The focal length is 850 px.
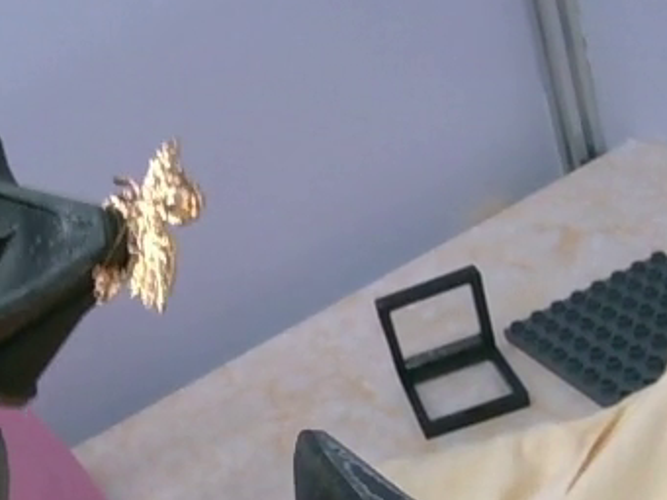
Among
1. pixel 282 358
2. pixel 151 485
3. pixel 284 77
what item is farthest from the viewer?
pixel 284 77

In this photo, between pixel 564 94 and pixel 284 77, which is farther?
pixel 564 94

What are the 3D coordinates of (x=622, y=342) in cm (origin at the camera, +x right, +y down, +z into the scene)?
(17.9, 6.1, 57.6)

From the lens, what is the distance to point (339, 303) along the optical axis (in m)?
0.76

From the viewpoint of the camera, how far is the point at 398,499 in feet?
0.36

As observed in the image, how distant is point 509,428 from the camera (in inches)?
21.58

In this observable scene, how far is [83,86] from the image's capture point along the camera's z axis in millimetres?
676

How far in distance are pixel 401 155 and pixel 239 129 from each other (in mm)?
167

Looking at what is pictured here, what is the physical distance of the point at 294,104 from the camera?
0.77 meters

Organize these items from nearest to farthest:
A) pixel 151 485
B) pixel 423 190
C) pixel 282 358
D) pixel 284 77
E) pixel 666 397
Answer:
pixel 666 397 → pixel 151 485 → pixel 282 358 → pixel 284 77 → pixel 423 190

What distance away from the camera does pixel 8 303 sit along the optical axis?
0.21 m

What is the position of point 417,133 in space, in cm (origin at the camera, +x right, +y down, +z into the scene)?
(7.3, -10.7, 83.5)

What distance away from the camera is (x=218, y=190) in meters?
0.75

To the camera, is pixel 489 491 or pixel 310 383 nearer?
pixel 489 491

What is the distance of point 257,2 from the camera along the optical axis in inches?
28.77

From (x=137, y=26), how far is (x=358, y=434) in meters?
0.37

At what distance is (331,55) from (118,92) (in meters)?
0.20

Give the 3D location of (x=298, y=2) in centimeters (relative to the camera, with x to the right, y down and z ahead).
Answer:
(-3.4, -20.9, 74.8)

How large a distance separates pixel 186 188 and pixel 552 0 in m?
0.72

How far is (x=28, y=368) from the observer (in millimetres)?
237

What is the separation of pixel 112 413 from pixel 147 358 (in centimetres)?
6.1

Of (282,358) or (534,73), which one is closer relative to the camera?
(282,358)

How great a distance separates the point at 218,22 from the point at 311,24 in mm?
86
